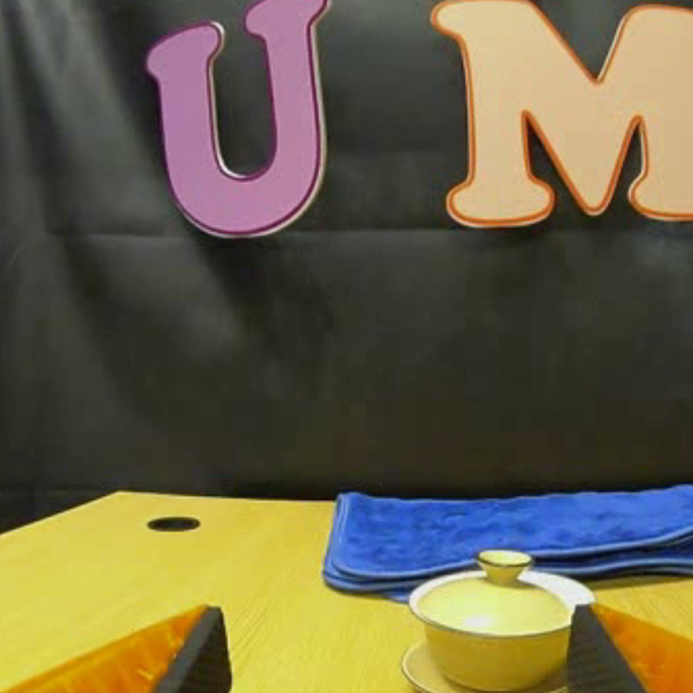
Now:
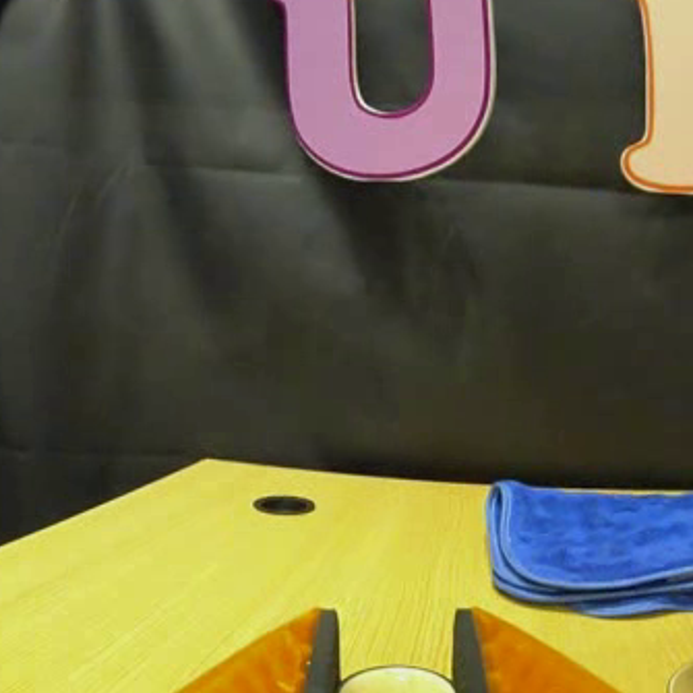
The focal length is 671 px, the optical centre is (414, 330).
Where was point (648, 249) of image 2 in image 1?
[485, 278]
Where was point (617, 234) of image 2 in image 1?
[455, 268]
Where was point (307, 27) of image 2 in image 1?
[175, 100]
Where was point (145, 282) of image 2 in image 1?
[52, 336]
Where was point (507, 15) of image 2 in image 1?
[341, 76]
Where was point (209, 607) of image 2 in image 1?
[88, 596]
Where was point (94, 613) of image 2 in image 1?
out of view
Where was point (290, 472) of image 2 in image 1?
[187, 498]
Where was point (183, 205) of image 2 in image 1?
[79, 267]
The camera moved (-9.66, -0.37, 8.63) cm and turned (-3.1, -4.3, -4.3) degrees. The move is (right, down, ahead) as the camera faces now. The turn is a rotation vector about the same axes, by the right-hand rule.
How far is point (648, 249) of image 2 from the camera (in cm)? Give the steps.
In image 1: (485, 278)
Lens distortion: too large to triangulate
Depth ≈ 64.3 cm
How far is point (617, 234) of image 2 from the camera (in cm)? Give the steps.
In image 1: (455, 268)
Lens distortion: too large to triangulate
Depth ≈ 64.5 cm
